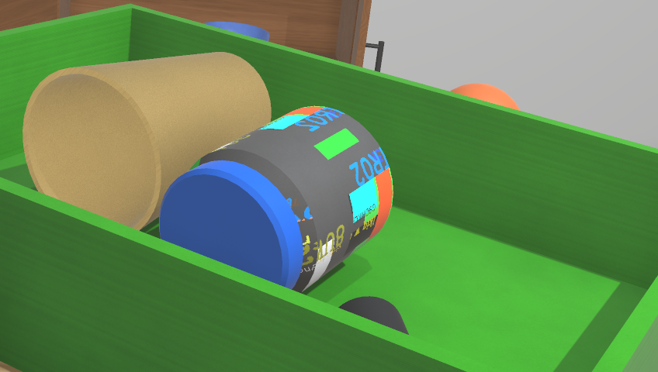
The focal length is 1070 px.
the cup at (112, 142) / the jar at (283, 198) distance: 6.4 in
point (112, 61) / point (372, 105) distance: 6.9 in
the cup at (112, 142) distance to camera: 22.6 in
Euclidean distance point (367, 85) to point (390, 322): 8.2 in
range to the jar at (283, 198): 17.5 in
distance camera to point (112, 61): 26.1 in
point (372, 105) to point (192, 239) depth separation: 5.4 in
